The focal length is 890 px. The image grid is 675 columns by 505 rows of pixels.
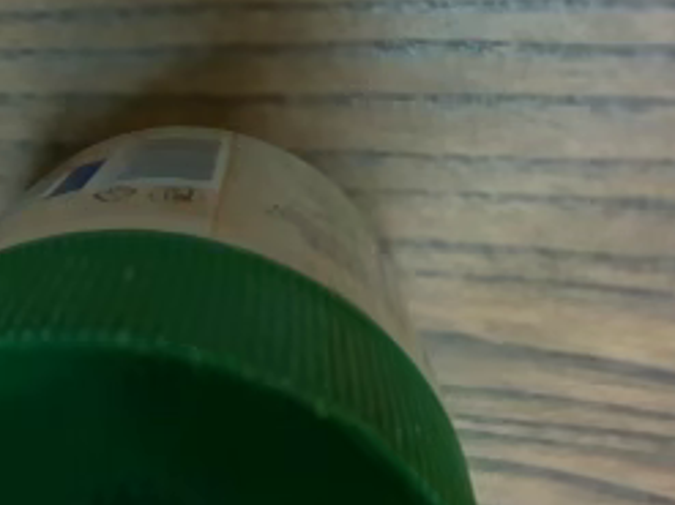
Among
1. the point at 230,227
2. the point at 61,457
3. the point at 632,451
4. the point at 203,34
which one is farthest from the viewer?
the point at 632,451

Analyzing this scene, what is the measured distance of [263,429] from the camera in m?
0.06

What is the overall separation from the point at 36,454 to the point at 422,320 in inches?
3.79

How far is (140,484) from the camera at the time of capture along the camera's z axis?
6.3cm

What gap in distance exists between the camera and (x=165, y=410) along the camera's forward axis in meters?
0.06

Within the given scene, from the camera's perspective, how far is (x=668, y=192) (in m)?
0.15

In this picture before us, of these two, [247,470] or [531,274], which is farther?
[531,274]

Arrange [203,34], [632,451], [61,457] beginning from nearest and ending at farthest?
1. [61,457]
2. [203,34]
3. [632,451]

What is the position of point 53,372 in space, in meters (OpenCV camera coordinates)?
(-0.020, 0.009, 0.060)

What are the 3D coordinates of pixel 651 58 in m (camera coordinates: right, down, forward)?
(0.044, -0.028, 0.141)

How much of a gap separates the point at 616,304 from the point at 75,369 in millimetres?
110

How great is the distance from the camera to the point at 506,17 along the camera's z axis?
0.14m

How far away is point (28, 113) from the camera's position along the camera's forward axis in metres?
0.14

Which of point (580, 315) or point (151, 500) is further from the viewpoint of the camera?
point (580, 315)

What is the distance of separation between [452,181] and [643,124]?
0.03 metres

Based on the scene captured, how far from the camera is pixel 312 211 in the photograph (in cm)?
11.3

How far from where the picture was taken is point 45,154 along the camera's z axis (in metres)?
0.14

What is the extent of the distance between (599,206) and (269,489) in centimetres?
9.7

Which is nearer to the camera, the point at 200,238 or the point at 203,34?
the point at 200,238

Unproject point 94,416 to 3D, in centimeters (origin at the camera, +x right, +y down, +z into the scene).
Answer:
(-1.7, 1.2, 6.1)

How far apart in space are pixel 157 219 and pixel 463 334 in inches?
3.13

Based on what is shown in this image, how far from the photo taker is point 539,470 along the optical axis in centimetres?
16.1
